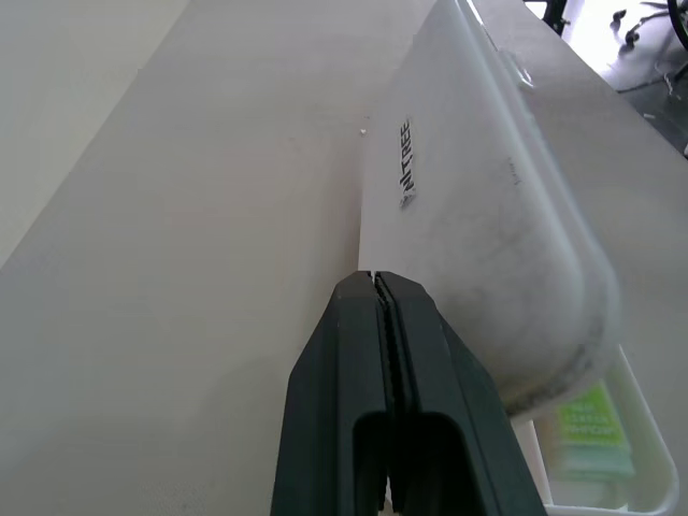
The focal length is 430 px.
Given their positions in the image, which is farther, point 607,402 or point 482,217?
point 607,402

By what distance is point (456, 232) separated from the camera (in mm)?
106

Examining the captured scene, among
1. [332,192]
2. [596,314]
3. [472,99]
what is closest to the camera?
[596,314]

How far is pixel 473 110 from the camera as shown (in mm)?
117

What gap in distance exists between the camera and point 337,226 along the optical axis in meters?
0.215

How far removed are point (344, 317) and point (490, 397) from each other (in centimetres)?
2.6

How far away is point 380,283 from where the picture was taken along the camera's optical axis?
0.295 ft

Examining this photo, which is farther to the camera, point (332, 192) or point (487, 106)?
point (332, 192)

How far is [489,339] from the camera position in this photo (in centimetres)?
8.5

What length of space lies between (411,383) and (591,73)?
368 millimetres

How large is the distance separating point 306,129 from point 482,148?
201mm

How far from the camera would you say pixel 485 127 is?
108 mm

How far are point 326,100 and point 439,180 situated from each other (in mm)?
222

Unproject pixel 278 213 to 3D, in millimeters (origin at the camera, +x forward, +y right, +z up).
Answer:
(225, -34, 25)

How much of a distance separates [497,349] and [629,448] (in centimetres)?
9.0

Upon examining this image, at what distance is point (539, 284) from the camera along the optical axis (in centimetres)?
7.9

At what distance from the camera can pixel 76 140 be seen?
0.954 ft

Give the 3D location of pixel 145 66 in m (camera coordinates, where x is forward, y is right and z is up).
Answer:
(0.371, -0.174, 0.171)

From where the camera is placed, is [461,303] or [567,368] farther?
[461,303]

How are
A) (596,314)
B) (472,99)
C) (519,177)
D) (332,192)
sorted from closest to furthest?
1. (596,314)
2. (519,177)
3. (472,99)
4. (332,192)

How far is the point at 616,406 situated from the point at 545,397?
9.0 cm

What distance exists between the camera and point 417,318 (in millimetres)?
74

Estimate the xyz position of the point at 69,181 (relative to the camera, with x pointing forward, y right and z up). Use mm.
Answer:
(256, -167, 48)
